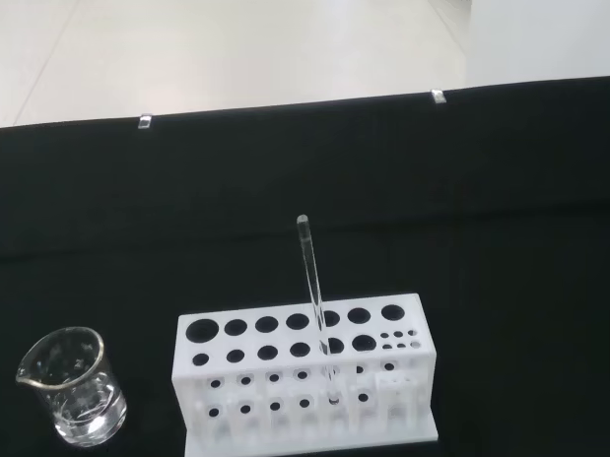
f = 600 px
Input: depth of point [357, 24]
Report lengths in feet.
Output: 10.2
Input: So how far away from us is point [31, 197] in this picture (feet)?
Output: 2.8
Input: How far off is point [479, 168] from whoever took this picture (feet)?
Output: 2.8
